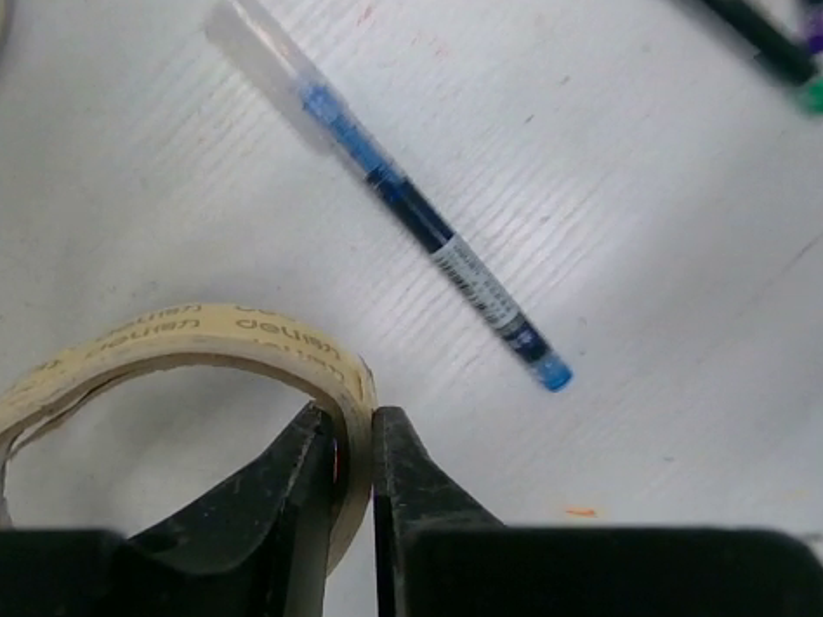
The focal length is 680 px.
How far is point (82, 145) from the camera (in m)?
0.180
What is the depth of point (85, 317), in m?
0.193
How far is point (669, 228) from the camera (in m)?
0.203
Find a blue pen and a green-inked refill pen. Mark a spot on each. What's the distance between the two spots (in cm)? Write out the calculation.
Blue pen: at (243, 28), depth ≈ 17.7 cm
Green-inked refill pen: at (822, 92), depth ≈ 19.0 cm
Difference across the image ≈ 16.0 cm
Depth difference = 19.0 - 17.7 = 1.3 cm
Total distance = sqrt(difference across the image^2 + depth difference^2) = sqrt(16.0^2 + 1.3^2) = 16.1 cm
